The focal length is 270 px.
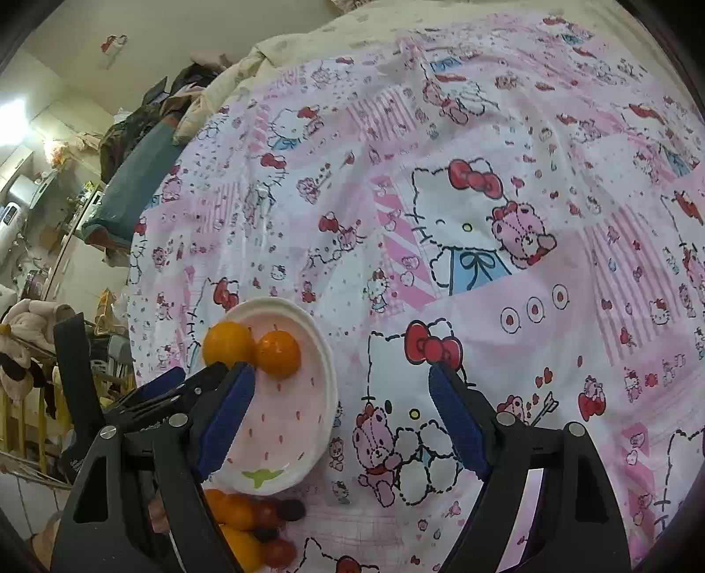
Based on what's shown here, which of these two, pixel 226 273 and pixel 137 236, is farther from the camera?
pixel 137 236

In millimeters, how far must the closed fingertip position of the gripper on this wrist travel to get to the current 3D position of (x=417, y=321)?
85

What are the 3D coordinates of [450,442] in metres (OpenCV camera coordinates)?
(0.073, 0.100, 0.153)

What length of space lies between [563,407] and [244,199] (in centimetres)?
45.4

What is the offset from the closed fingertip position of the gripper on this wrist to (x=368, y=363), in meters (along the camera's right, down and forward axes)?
(0.019, 0.017, 0.075)

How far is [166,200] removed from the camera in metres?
0.418

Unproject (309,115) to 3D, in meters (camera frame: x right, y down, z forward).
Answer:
(-0.057, -0.313, 0.402)

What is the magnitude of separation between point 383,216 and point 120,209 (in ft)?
1.649

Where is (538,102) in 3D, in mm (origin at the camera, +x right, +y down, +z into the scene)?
(208, -204, 176)

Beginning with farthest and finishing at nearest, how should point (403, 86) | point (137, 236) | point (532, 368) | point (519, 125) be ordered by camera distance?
1. point (137, 236)
2. point (403, 86)
3. point (519, 125)
4. point (532, 368)

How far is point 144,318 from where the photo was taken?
0.401 metres

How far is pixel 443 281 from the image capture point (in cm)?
19.8

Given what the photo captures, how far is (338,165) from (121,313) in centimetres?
196.5

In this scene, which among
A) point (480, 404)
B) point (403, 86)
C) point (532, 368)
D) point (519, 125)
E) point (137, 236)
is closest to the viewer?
point (480, 404)

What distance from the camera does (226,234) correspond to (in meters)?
0.377

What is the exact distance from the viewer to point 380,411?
180 mm

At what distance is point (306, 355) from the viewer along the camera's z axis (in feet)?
0.801

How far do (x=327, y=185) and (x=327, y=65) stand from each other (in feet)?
1.295

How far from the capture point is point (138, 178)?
44.0 cm

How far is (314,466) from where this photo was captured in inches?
6.89

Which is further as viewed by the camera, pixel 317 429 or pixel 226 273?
pixel 226 273

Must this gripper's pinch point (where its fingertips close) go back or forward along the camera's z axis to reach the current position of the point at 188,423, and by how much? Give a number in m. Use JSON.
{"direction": "back", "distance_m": 0.061}

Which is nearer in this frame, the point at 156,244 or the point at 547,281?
the point at 547,281

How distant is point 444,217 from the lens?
219 millimetres

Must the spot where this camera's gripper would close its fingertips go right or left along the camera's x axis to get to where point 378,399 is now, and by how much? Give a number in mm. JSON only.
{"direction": "right", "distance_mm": 25}

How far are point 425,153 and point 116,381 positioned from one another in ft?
5.511

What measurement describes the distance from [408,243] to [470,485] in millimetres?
198
